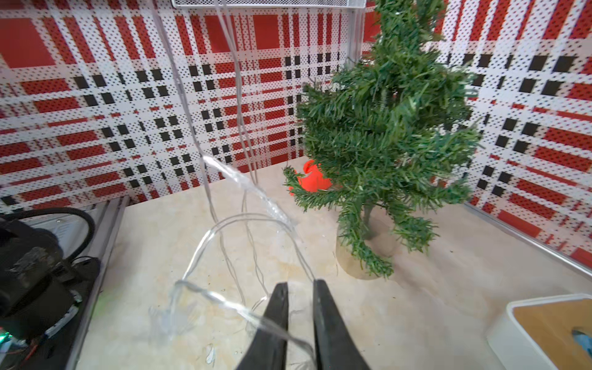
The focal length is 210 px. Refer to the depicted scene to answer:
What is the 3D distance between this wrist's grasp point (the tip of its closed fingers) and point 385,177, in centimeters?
15.5

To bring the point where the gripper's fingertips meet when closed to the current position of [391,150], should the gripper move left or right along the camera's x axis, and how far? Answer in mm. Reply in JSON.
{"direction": "right", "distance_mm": 97}

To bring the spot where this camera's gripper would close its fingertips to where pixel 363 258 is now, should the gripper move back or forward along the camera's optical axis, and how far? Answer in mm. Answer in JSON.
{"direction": "forward", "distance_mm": 126}

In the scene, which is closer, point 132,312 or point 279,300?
point 279,300

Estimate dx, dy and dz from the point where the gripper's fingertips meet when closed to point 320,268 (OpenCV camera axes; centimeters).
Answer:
(3.9, 9.1, 27.0)

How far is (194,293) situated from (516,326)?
0.425 m

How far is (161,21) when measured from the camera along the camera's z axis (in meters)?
0.449

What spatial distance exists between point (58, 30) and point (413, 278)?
769 mm

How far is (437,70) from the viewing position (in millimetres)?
178

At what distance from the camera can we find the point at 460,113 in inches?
7.03

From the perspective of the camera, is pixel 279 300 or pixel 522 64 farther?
pixel 522 64

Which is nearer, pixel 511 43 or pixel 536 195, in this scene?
pixel 511 43

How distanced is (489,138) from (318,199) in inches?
16.86

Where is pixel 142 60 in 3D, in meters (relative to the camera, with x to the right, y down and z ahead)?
(-0.349, -0.254, 0.463)

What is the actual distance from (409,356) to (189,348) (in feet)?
0.933

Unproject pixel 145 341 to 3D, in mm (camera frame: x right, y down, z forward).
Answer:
(-210, 205, 284)

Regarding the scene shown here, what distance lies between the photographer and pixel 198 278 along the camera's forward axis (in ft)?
1.180

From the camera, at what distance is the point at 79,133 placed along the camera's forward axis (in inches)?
18.46

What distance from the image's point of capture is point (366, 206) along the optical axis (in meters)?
0.261

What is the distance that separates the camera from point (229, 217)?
47.5cm

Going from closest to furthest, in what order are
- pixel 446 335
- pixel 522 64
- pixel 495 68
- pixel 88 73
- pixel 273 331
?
pixel 273 331
pixel 446 335
pixel 522 64
pixel 495 68
pixel 88 73

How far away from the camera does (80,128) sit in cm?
46.6

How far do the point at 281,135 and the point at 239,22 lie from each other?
307 millimetres

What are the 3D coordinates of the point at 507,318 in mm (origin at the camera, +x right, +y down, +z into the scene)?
(243, 148, 240)

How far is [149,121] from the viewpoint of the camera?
519 mm

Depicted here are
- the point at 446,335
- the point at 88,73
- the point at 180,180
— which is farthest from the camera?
the point at 180,180

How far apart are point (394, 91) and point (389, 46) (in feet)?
0.131
